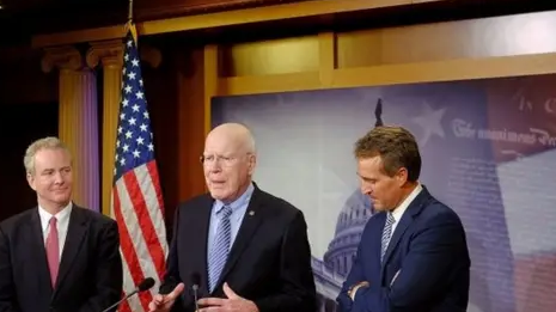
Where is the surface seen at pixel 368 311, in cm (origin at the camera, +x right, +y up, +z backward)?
(27, -46, -302)

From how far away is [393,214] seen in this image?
315 centimetres

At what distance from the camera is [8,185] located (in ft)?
25.0

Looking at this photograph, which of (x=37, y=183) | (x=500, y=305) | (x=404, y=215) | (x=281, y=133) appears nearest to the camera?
(x=404, y=215)

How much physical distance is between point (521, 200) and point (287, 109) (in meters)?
1.38

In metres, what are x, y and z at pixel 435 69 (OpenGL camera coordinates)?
(0.73, 0.40, -4.71)

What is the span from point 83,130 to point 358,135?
185 centimetres

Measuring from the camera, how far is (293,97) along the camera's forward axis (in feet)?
17.1

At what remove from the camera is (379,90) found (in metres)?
4.85

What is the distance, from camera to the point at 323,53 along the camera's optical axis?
513 centimetres

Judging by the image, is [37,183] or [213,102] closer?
[37,183]

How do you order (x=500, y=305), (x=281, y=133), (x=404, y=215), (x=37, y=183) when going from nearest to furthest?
1. (x=404, y=215)
2. (x=37, y=183)
3. (x=500, y=305)
4. (x=281, y=133)

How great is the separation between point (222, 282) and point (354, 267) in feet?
1.43

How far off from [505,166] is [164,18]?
81.5 inches

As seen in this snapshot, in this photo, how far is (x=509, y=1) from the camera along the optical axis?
4.46 metres

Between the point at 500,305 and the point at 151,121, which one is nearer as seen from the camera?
the point at 500,305

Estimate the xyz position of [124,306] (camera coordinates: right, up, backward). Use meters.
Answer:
(-0.81, -0.80, -5.44)

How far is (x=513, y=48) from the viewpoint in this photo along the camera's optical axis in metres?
4.54

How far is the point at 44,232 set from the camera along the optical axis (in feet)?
12.5

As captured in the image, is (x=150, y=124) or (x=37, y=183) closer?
(x=37, y=183)

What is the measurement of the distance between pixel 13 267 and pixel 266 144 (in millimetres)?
1907

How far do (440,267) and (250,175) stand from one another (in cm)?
70

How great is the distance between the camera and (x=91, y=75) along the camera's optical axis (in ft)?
19.8
